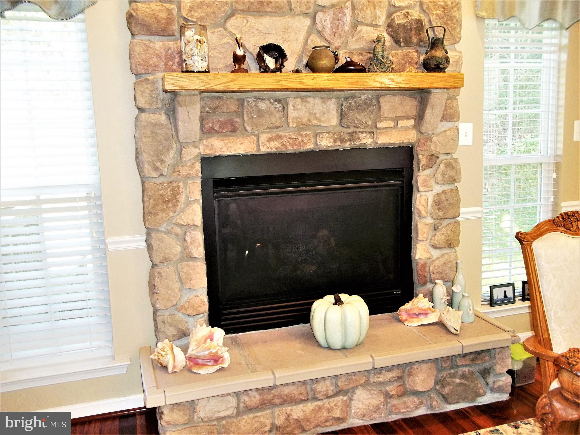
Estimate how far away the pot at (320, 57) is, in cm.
253.0
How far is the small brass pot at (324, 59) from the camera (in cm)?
253.0
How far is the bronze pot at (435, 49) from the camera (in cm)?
268.9
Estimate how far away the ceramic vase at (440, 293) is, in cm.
288.0
